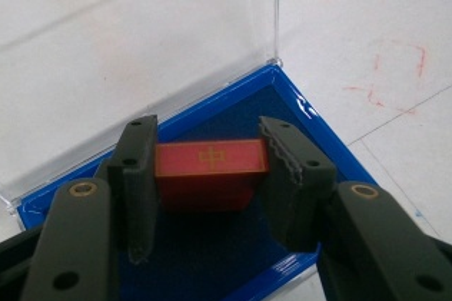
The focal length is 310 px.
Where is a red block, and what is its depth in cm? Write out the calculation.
Position in the image: (209, 174)
Edges: (156, 178), (265, 174)
Apparent size = √((265 − 156)² + (178 − 174)²) = 109 px
Physical size ≈ 3.1 cm
Distance = focal length × physical size ÷ apparent size = 310 × 3.1 ÷ 109 = 8.8 cm
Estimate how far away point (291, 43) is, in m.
0.171
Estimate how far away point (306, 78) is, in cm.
16.4
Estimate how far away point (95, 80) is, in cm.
16.5
